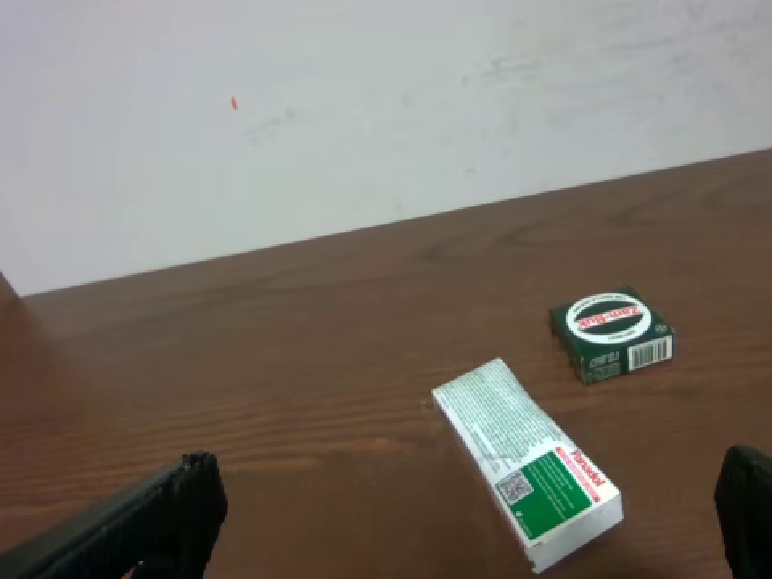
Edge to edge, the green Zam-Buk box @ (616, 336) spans 6.5 centimetres.
